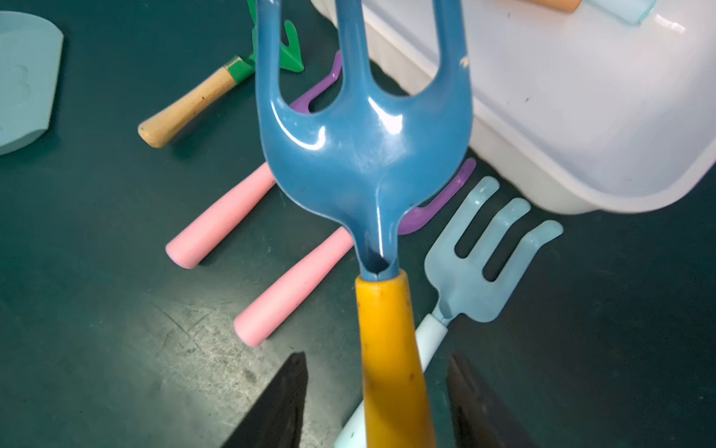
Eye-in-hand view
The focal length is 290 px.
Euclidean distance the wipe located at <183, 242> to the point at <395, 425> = Not visible
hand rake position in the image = <360, 147>
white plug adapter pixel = Not in the image
